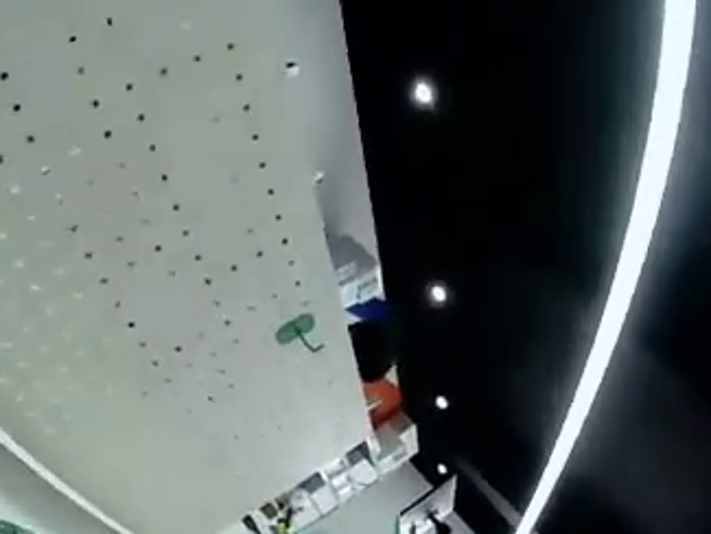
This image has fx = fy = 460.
Query: the depth at the point at [451, 281], in cm? Round it. Format: JSON
Result: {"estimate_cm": 380}
Query: What's the camera depth reading for the point at [158, 419], in cm? Round it. Format: JSON
Result: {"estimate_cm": 42}
Query: ok so the point at [574, 515] and the point at [217, 191], which one is further away from the camera in this shot
Format: JSON
Result: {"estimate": "point at [574, 515]"}
Query: How far into the scene is the point at [661, 134], counting from the camera, in cm? Round it. Format: JSON
Result: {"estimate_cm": 136}
